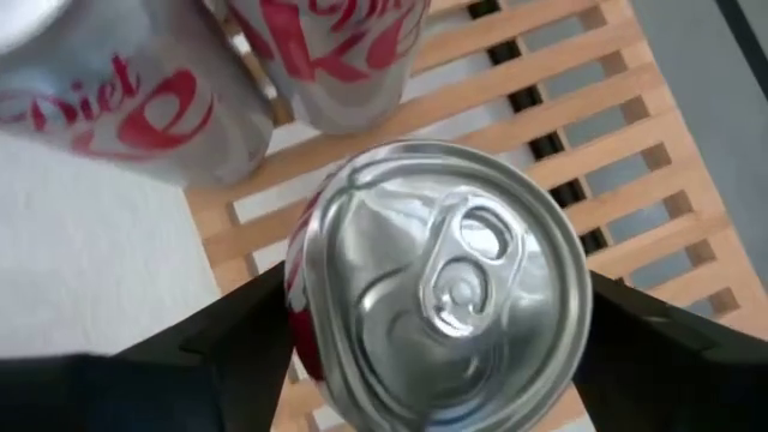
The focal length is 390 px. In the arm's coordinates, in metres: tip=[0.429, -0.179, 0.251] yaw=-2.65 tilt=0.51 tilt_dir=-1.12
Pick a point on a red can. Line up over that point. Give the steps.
Red can: pixel (438, 282)
Where the gripper would land: (422, 281)
Error right in the picture ≈ -0.001 m
Error up in the picture ≈ 0.000 m
Picture right, in the arm's axes = (cos(yaw), sin(yaw)) = (cos(-2.65), sin(-2.65)) = (-0.882, -0.472)
Picture up, in the arm's axes = (-sin(yaw), cos(yaw)) = (0.472, -0.882)
Move = error right * picture right + error up * picture up = -0.001 * (-0.882, -0.472) + 0.000 * (0.472, -0.882) = (0.001, 0.000) m
Target = tip + move = (0.429, -0.179) + (0.001, 0.000) = (0.430, -0.179) m
Length of the move = sqrt(0.001^2 + 0.000^2) = 0.001 m
Already lined up (within 0.02 m)? 0.001 < 0.02, so yes
